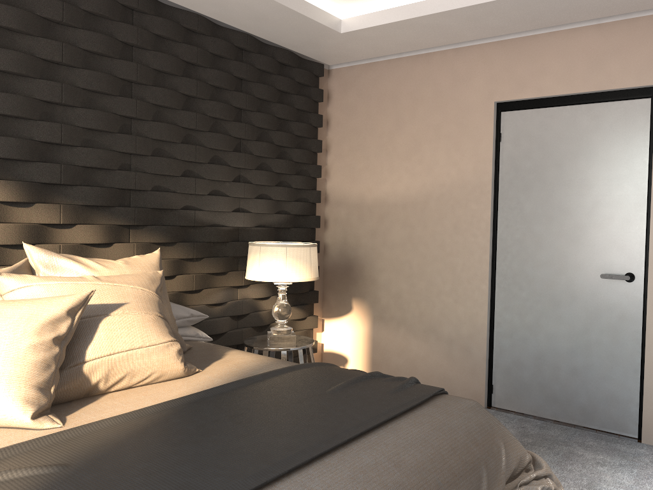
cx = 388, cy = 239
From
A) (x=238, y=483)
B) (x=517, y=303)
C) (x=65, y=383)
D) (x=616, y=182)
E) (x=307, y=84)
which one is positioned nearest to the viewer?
(x=238, y=483)

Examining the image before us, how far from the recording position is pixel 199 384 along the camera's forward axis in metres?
2.11

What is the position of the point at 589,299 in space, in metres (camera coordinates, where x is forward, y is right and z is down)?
(3.51, 1.26, 0.38)

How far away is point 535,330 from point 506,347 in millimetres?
250

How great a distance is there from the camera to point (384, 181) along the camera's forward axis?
14.1 ft

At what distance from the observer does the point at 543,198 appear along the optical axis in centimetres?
367

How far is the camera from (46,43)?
2.71 metres

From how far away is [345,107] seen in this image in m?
4.52

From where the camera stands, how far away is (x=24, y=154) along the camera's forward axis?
2639mm

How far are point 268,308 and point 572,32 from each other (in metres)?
2.76

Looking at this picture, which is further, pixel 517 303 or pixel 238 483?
pixel 517 303

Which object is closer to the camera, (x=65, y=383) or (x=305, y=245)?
(x=65, y=383)

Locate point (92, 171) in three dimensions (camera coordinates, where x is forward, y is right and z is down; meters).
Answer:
(2.95, -1.56, -0.36)

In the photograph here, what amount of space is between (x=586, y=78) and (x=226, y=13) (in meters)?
2.25

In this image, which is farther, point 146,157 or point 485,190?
point 485,190

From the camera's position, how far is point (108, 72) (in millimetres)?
2996

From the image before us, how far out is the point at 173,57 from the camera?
329 cm

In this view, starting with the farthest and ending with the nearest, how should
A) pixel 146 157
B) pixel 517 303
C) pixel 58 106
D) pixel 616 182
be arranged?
pixel 517 303 → pixel 616 182 → pixel 146 157 → pixel 58 106

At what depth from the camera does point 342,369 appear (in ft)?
7.88

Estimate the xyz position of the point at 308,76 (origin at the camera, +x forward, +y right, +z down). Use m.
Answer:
(4.28, -0.60, -1.24)

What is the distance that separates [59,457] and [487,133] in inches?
123

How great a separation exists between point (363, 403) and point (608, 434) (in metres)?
2.15

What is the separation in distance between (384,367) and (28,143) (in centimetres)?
277
